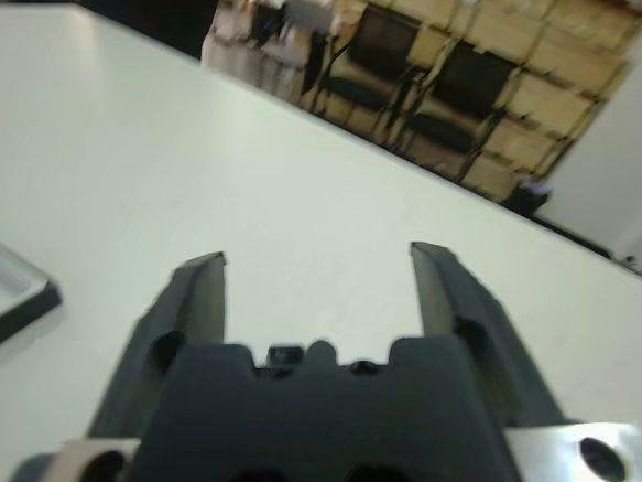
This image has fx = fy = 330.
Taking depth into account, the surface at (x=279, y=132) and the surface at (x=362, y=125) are 6.8 ft apart.
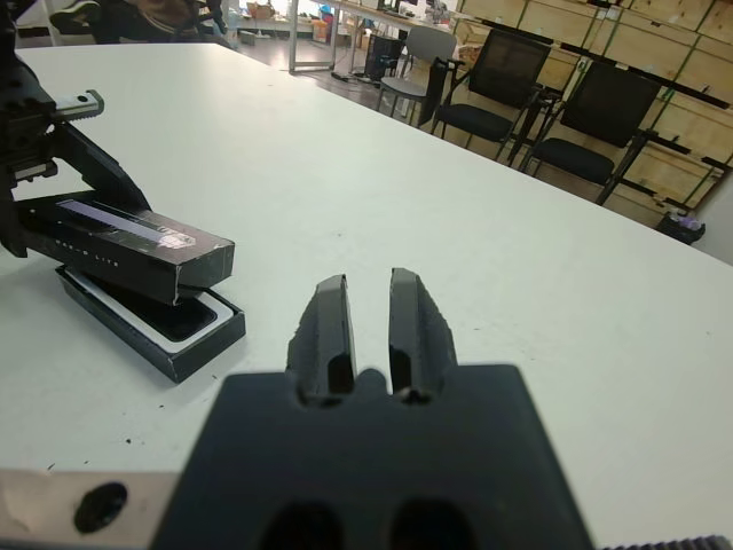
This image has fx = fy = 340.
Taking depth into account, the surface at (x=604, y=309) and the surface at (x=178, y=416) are 1.2 ft apart.
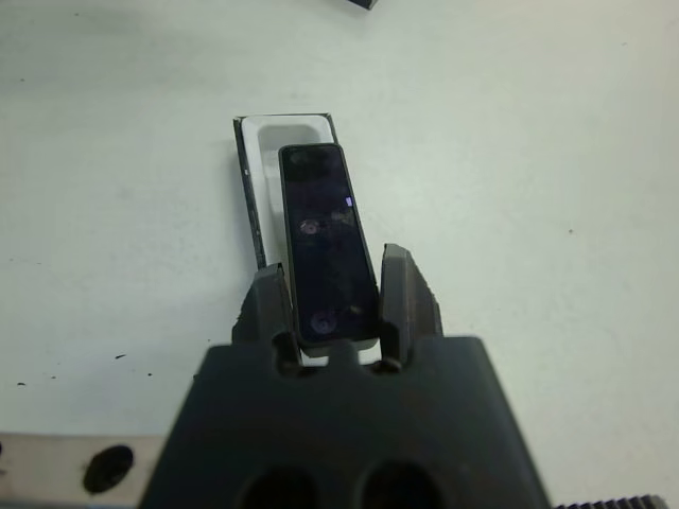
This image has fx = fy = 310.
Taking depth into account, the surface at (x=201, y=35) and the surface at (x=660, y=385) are 1.1 ft apart.
